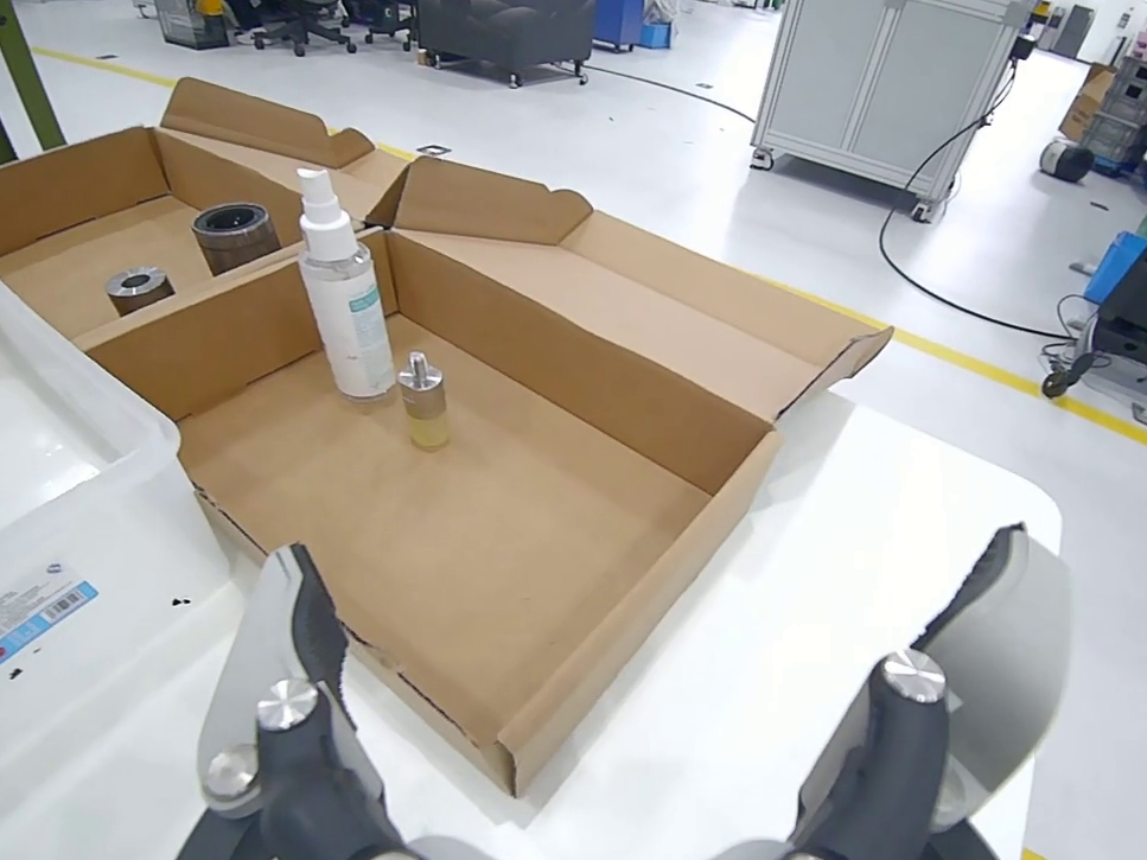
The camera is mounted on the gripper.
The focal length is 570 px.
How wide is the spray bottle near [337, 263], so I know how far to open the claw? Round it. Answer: I'd estimate 4 centimeters.
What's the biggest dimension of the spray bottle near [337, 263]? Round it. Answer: around 14 centimeters
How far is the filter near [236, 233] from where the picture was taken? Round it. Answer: Roughly 38 centimeters from the viewpoint.
